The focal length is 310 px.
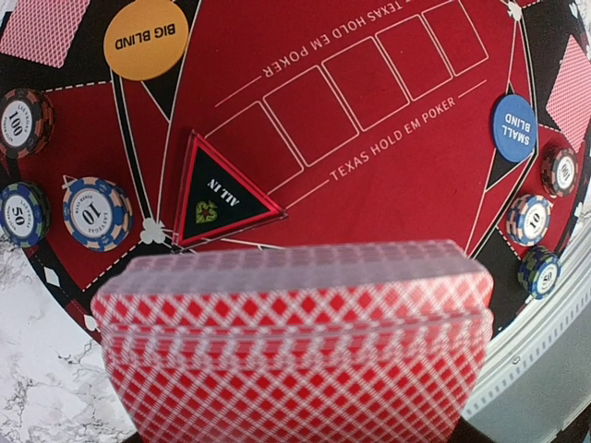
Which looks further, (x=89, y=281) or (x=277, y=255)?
(x=89, y=281)

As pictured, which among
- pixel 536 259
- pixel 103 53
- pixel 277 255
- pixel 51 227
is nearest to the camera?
pixel 277 255

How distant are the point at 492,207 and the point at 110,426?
1.226 ft

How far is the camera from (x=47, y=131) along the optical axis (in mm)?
131

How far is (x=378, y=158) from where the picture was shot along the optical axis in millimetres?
173

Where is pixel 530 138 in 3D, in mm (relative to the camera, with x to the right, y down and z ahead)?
(169, -65, 181)

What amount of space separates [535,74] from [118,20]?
0.28 metres

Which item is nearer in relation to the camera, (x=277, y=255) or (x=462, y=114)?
(x=277, y=255)

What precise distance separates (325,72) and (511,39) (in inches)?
5.76

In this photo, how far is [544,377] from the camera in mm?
296

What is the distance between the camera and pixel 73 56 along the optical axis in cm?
12.7

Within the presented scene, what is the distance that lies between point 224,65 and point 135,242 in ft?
0.37

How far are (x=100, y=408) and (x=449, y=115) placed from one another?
35.5cm

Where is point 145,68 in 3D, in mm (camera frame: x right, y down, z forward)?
(-82, -84, 136)

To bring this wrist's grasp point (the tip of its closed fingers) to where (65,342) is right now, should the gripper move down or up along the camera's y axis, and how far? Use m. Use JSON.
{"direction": "down", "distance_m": 0.035}

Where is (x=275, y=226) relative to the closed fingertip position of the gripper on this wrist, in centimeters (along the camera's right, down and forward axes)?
(-1.5, -5.4, 8.3)

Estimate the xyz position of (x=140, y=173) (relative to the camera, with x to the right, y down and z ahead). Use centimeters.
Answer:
(-8.9, -3.0, 15.5)

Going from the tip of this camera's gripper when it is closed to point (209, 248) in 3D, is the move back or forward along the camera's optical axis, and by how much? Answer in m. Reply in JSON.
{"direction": "forward", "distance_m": 0.082}

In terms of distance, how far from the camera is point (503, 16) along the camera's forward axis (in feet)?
0.51

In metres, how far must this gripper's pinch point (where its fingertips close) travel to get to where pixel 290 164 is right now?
0.12

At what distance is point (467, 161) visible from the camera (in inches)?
7.17

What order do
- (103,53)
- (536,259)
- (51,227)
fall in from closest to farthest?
(103,53) → (51,227) → (536,259)

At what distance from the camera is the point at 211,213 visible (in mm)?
163

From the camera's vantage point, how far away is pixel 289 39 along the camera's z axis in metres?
0.15

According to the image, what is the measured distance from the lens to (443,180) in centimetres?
18.3

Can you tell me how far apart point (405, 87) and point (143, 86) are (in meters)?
0.15

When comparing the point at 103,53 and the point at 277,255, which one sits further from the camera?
the point at 103,53
